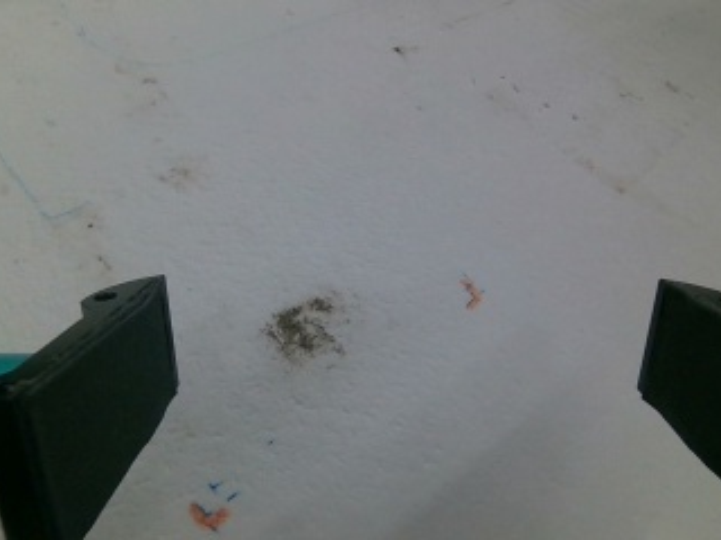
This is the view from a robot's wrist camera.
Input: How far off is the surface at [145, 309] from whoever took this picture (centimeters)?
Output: 8.1
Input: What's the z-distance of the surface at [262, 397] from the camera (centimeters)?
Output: 13.3
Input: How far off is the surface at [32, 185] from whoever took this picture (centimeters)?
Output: 16.0
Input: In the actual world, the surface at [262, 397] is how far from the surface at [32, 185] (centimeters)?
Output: 10.6
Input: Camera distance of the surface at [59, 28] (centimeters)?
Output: 20.9
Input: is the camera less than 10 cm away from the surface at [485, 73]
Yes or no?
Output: No.
